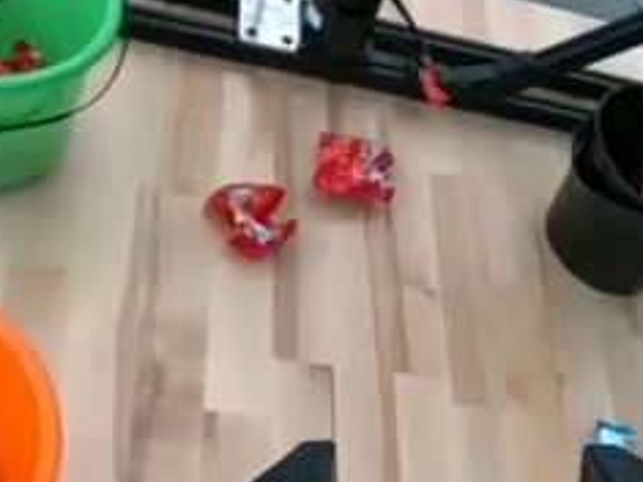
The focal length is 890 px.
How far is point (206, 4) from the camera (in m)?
0.752
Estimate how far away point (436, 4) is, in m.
0.857
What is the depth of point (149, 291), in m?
0.598
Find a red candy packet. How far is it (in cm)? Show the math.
Position in the image: (354, 162)
Edges: (318, 162), (391, 172)
Span in the image = √((391 − 318)² + (172 − 162)²) = 74 px
Real span ≈ 5.9 cm
Distance from the camera = focal length × real span / span in the image = 890 × 5.9 / 74 = 71.0 cm
